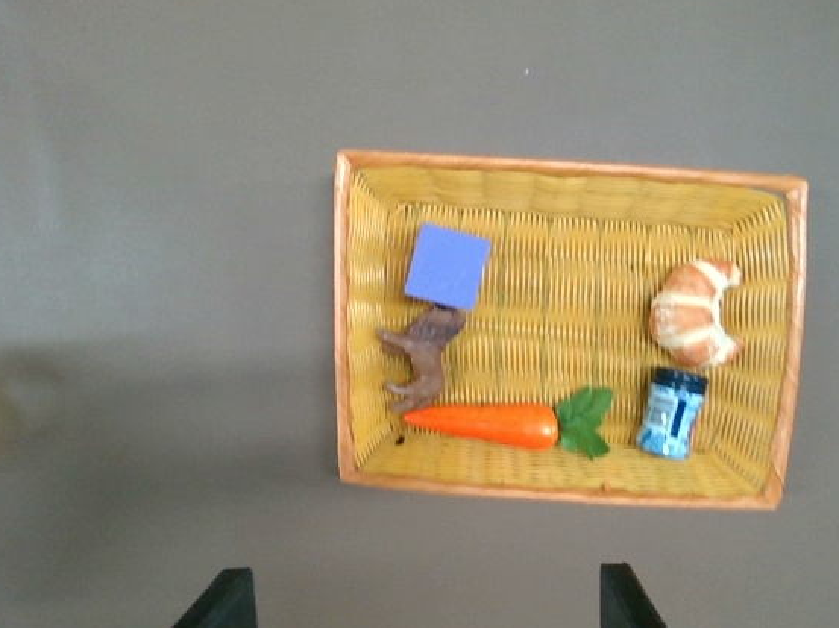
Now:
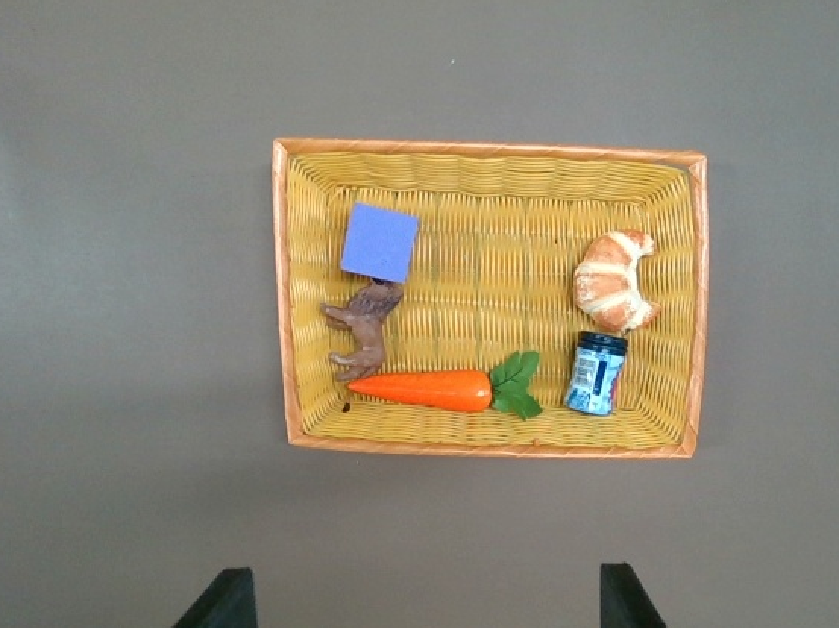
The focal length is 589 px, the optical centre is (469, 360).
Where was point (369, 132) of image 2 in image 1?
[434, 145]
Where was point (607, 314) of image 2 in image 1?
[688, 350]
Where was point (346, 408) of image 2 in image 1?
[400, 441]
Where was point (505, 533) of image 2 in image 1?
[563, 578]
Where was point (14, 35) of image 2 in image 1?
[64, 35]
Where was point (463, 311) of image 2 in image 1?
[528, 340]
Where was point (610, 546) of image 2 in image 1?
[680, 595]
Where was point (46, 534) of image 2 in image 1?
[75, 561]
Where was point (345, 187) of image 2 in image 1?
[407, 203]
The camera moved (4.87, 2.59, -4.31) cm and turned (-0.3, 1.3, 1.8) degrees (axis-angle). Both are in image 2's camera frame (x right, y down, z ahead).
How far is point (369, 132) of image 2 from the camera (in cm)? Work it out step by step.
In image 1: (434, 145)
Lens distortion: small
With the camera's turn undone = (434, 145) rotated by (0.3, -1.3, -1.8) degrees = (414, 143)
Shift in x = 414 − 369 = 45 px
Pixels from centre = 414 − 469 = -55 px
Depth = (focal length × move right − pixels from centre × move ahead) / shift = (589 × 4.87 − (-55) × (-4.31)) / 45 = (2868.43 − 237.05) / 45 = 2631.38 / 45 = 58.5 cm
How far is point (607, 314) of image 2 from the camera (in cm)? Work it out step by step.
In image 1: (688, 350)
Lens distortion: small
With the camera's turn undone = (688, 350) rotated by (0.3, -1.3, -1.8) degrees = (672, 340)
Shift in x = 672 − 607 = 65 px
Pixels from centre = 672 − 469 = 203 px
Depth = (focal length × move right − pixels from centre × move ahead) / shift = (589 × 4.87 − 203 × (-4.31)) / 65 = (2868.43 − (-874.93)) / 65 = 3743.36 / 65 = 57.6 cm
